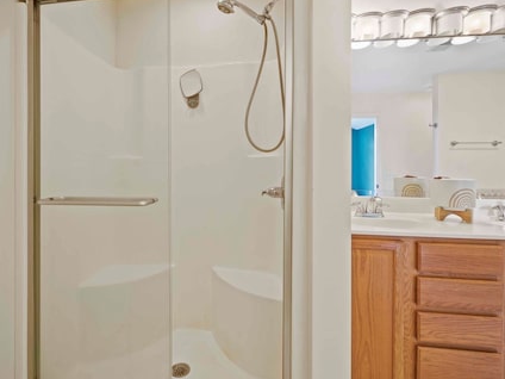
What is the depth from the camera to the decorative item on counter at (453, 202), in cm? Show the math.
Opposite edges: (429, 196), (477, 196)
Real span parallel to the image plane ≈ 29.0 cm
Apparent span = 477 - 429 = 48 px
Focal length ≈ 310 px
Distance = focal length · real span / apparent span = 310 · 29.0 / 48 = 187.3 cm
